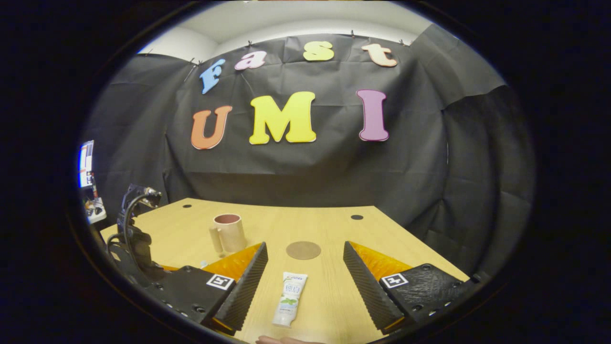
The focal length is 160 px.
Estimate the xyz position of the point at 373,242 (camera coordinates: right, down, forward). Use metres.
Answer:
(0.193, 0.217, 0.371)

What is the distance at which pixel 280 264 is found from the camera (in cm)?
29.2

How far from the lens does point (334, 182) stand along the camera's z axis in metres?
0.706

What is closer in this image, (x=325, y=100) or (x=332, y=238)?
(x=332, y=238)

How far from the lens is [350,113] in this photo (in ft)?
2.144

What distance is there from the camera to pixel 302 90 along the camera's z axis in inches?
28.40

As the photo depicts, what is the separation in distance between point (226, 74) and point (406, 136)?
131.7cm

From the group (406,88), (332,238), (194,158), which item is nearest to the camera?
(332,238)

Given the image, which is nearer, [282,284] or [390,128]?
[282,284]

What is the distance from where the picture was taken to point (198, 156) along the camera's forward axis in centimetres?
79.0

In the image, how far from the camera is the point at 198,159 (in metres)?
0.790

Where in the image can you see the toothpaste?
(289,305)

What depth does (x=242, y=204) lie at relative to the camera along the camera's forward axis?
2.405 ft

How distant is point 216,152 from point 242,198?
345mm

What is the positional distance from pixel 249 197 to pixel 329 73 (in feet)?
2.981

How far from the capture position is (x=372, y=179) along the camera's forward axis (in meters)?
0.671

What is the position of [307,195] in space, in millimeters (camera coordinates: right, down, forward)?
(5, 106, 731)

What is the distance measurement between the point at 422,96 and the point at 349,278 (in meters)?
0.973
